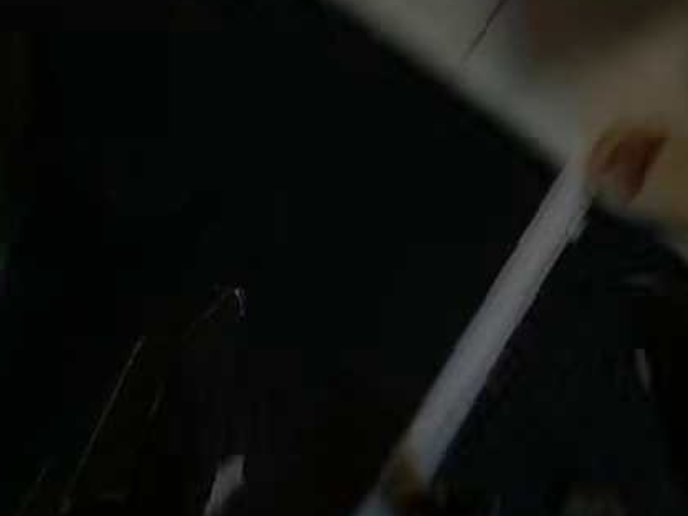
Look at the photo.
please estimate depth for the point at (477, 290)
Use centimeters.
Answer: 62.4cm.
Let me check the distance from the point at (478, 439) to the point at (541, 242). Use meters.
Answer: 0.198m.
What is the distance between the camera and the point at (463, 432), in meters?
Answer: 0.605m.
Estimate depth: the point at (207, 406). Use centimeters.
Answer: 9.6cm.
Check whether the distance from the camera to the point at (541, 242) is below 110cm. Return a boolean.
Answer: True
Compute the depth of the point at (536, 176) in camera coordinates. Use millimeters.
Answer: 677mm.
